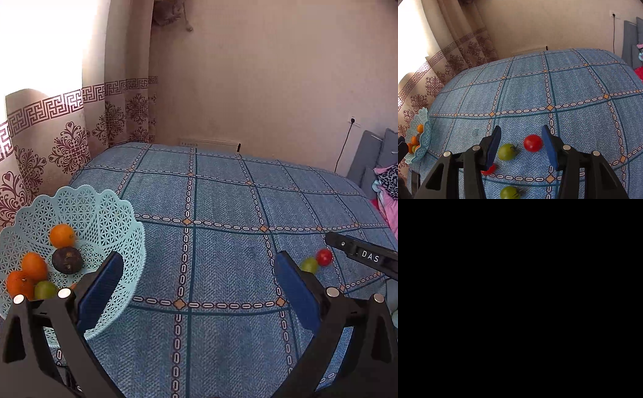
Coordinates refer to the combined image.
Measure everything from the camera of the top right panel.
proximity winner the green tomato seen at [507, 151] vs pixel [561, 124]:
green tomato seen at [507, 151]
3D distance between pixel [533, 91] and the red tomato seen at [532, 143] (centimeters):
12.7
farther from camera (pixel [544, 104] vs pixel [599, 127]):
pixel [544, 104]
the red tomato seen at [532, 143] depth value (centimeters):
14.2
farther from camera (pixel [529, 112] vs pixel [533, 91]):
pixel [533, 91]
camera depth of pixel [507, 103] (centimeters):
23.4
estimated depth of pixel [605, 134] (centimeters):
12.5
